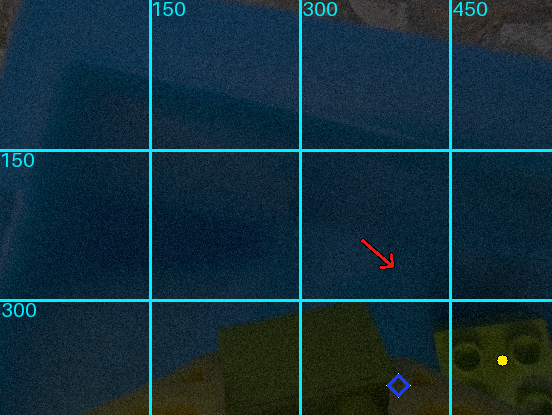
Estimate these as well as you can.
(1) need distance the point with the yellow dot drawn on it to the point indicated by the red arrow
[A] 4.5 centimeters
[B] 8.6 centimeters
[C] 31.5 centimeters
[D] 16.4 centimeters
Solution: A
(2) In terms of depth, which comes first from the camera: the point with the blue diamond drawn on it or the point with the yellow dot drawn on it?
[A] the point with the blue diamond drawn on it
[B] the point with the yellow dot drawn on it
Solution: A
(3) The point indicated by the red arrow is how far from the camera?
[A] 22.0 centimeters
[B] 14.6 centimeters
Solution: B
